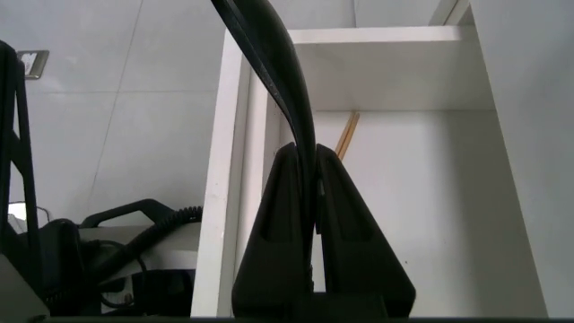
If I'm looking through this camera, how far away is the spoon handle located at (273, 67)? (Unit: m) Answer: Approximately 0.09 metres
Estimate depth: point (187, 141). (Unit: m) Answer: Approximately 0.85 metres
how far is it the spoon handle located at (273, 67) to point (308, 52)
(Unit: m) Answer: Approximately 0.23 metres
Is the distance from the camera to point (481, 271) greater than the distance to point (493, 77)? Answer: Yes
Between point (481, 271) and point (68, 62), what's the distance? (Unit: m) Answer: Approximately 1.28 metres
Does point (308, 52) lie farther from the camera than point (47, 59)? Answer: No
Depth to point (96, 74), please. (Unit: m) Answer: Approximately 0.97 metres
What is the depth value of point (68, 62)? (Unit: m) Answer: Approximately 1.00 metres
